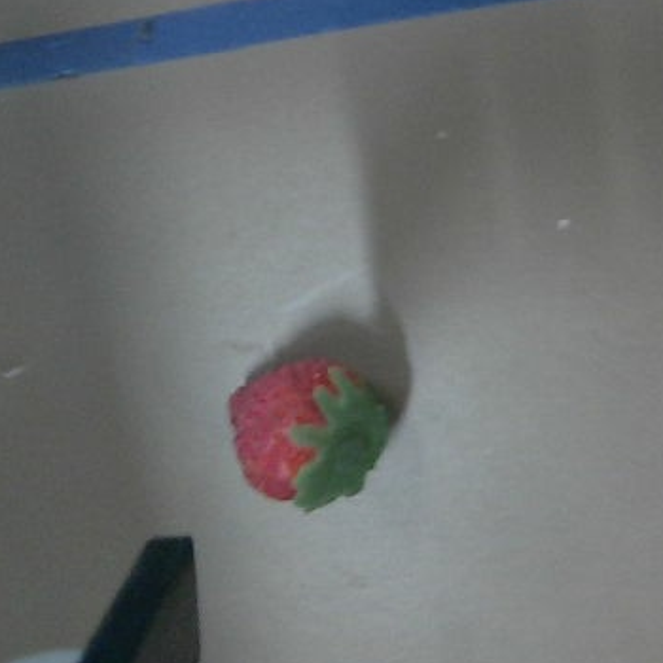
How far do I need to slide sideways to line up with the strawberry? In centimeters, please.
left by 2.9 centimeters

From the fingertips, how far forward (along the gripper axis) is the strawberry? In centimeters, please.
around 1.8 centimeters

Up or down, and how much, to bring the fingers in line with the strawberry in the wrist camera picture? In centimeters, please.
up by 1.8 centimeters

